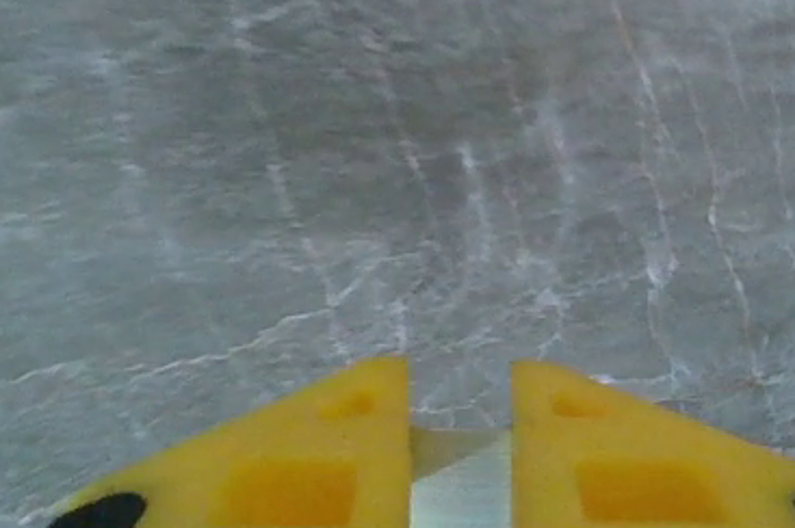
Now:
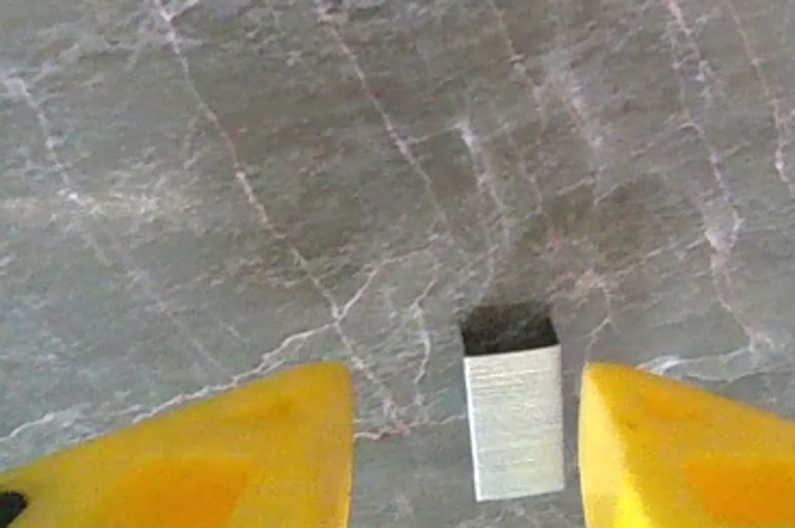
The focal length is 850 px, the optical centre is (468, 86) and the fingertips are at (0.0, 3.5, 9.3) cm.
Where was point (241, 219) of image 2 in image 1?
[266, 206]
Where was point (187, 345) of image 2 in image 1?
[197, 313]
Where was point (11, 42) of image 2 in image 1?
[109, 27]
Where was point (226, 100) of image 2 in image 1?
[275, 102]
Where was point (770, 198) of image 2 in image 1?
[701, 245]
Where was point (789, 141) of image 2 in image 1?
[722, 199]
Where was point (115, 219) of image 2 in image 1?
[159, 191]
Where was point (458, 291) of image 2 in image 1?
[437, 293]
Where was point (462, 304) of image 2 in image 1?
[438, 305]
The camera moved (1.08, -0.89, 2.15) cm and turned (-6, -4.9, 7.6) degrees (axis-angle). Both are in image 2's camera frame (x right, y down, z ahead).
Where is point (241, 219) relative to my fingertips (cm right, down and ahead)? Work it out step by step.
In image 1: (266, 206)
Lens distortion: small
With the camera's turn undone = (266, 206) rotated by (6, 4.9, -7.6) degrees = (354, 135)
Parallax in x = 354 - 241 = 113 px
Pixels from centre = 354 - 468 = -114 px
Depth = (focal length * move right - pixels from centre * move ahead) / parallax = (850 * 1.08 - (-114) * 2.15) / 113 = (918 - (-245.1)) / 113 = 1163.1 / 113 = 10.3 cm
Right of the camera = (x - centre x) * depth / focal length = (241 - 468) * 10.3 / 850 = -2.8 cm
Down from the camera = (y - centre y) * depth / focal length = (219 - 86) * 10.3 / 850 = 1.6 cm
Offset = (right, down, depth) - fingertips = (-2.8, 1.6, 10.3) - (0.0, 3.5, 9.3) = (-2.8, -1.9, 1.0) cm
If I closed now, would that point be between the fingertips? no
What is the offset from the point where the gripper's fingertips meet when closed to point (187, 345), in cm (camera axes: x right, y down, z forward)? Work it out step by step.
In image 1: (197, 313)
Lens distortion: small
With the camera's turn undone = (197, 313) rotated by (6, 4.9, -7.6) degrees = (305, 244)
Parallax in x = 305 - 187 = 118 px
Pixels from centre = 305 - 468 = -163 px
Depth = (focal length * move right - pixels from centre * move ahead) / parallax = (850 * 1.08 - (-163) * 2.15) / 118 = (918 - (-350.45)) / 118 = 1268.45 / 118 = 10.7 cm
Right of the camera = (x - centre x) * depth / focal length = (187 - 468) * 10.7 / 850 = -3.5 cm
Down from the camera = (y - centre y) * depth / focal length = (345 - 86) * 10.7 / 850 = 3.3 cm
Offset = (right, down, depth) - fingertips = (-3.5, 3.3, 10.7) - (0.0, 3.5, 9.3) = (-3.5, -0.2, 1.4) cm
If I closed now, would that point be between the fingertips? maybe
